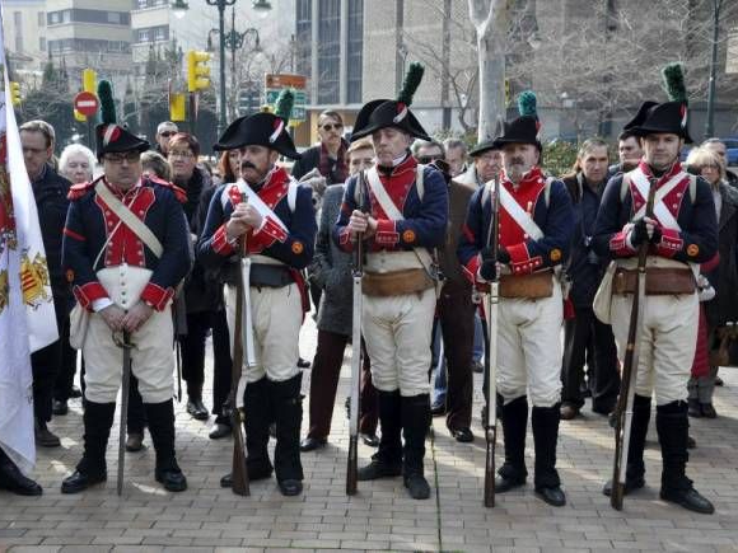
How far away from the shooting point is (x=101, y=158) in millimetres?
5842

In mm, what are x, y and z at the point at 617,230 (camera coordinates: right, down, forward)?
(1453, -268, 5760)

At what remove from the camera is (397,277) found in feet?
18.6

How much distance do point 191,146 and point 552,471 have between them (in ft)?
11.5

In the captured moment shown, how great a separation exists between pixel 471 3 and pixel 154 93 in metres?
32.3

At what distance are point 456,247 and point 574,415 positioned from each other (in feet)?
5.26

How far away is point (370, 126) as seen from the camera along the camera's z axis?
571 cm

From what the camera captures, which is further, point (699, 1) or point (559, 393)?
point (699, 1)

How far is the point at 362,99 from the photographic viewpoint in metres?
65.9

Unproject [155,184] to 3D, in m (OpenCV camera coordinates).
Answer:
(-1.28, -0.55, 5.91)

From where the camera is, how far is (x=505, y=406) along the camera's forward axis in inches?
230

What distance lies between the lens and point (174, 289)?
231 inches

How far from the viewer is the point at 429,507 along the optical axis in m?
5.57

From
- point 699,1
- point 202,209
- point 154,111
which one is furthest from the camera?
point 154,111

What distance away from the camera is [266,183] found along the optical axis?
5.80 meters

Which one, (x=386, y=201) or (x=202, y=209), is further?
(x=202, y=209)

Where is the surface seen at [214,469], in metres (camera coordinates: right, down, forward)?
(-0.98, 1.23, 6.26)

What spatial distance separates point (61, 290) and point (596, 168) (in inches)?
155

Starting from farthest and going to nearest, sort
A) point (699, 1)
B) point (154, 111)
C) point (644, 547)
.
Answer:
point (154, 111) > point (699, 1) > point (644, 547)

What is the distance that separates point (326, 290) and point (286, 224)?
1044mm

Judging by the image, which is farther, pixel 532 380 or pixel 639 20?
pixel 639 20

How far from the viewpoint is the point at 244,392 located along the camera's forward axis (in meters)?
5.91

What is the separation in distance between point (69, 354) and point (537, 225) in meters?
3.98
